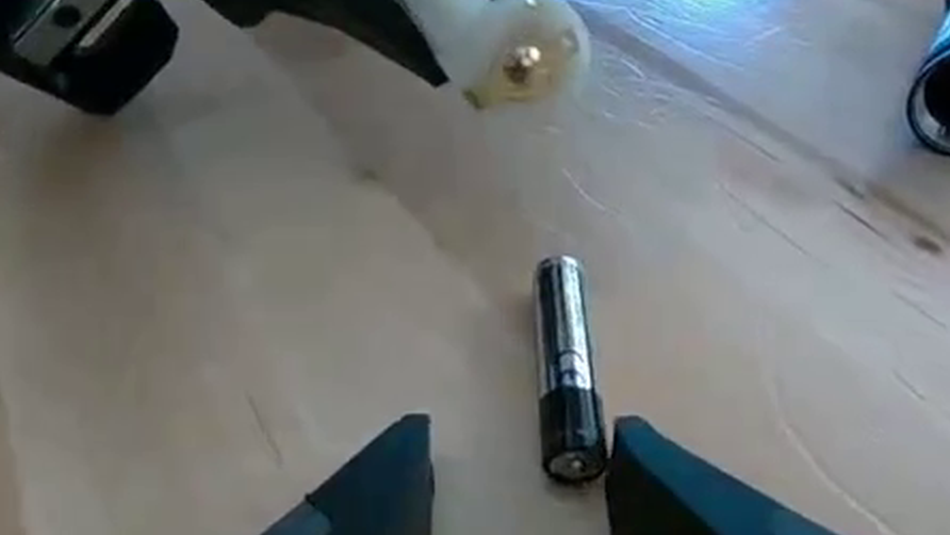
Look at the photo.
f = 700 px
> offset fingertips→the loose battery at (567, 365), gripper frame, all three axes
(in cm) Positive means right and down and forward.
(0.5, -1.3, 0.4)
